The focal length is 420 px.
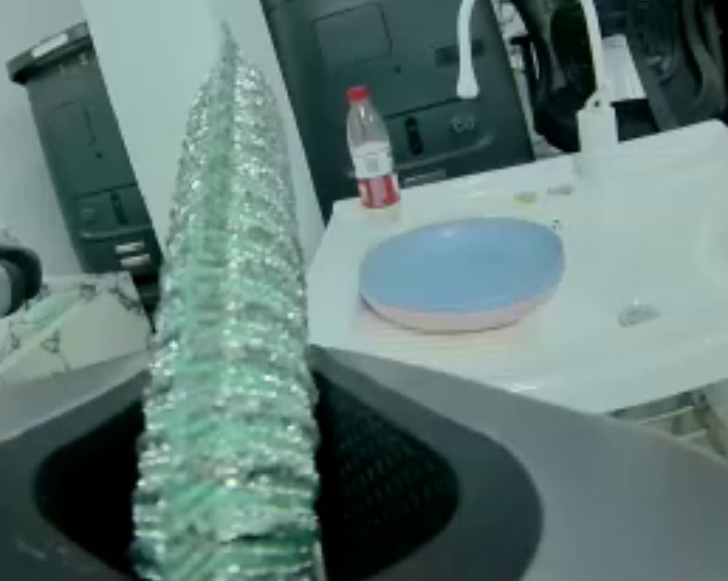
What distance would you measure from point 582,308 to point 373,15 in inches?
27.81

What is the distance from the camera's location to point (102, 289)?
0.65m

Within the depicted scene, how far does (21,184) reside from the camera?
99.2 centimetres

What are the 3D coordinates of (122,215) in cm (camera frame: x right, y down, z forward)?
(-61.3, -16.3, 97.2)

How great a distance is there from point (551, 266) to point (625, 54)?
74.4cm

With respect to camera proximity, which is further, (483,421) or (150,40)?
(150,40)

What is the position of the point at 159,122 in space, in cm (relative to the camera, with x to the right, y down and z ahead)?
(-29.7, -23.5, 53.9)

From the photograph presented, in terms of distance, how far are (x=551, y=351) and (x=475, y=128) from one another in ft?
2.17

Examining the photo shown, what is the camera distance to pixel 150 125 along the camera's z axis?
543mm

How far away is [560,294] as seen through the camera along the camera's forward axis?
0.50 metres

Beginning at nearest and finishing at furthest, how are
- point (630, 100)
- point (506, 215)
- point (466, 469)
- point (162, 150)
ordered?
point (466, 469) < point (162, 150) < point (506, 215) < point (630, 100)

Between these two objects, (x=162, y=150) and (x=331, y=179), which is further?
(x=331, y=179)

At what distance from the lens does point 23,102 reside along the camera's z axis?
927 mm

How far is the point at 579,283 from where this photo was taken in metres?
0.52

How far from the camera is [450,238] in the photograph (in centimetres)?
64.5

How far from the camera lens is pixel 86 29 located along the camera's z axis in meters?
0.70

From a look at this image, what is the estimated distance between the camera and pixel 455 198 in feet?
2.35

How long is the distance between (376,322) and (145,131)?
17.01 inches

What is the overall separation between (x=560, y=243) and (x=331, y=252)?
1.026 feet

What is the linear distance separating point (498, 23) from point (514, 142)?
0.921 ft

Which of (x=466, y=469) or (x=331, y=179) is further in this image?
(x=331, y=179)

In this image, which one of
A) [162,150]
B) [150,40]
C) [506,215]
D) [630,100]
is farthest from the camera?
[630,100]

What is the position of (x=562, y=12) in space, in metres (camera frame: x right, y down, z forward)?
(0.560, -0.662, 0.943)
